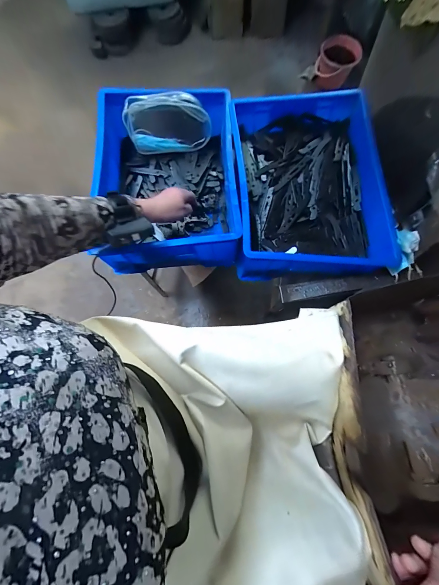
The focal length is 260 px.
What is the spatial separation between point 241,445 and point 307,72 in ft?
6.891

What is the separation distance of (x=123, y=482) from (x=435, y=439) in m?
0.510

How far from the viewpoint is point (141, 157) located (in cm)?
65.9

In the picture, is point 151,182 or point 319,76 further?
point 319,76

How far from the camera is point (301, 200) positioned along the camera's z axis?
0.602m

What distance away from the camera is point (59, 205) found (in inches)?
13.59

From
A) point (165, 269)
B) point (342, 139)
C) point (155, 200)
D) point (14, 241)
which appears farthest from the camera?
point (165, 269)

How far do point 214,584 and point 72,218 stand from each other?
0.483 metres

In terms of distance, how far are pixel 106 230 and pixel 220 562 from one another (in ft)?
1.533

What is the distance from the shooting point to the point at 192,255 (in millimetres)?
535

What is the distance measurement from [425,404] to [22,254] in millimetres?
648

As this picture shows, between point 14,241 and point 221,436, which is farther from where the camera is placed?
point 221,436

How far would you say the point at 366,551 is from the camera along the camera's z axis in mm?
338

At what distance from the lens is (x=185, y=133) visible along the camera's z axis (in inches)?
25.16

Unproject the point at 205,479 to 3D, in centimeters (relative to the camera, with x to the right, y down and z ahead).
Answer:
(-1.8, 24.7, 34.1)

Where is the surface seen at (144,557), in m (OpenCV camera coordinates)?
(-0.046, 0.161, 0.156)

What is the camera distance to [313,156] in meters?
0.612

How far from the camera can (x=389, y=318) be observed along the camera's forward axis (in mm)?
559

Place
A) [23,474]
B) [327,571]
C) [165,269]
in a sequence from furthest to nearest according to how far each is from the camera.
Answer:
[165,269], [327,571], [23,474]

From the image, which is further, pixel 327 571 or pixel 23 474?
pixel 327 571

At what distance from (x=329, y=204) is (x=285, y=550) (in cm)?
61.8

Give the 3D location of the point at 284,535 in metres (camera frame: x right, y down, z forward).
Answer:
(0.084, 0.314, 0.333)

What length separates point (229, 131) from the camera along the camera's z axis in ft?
1.993
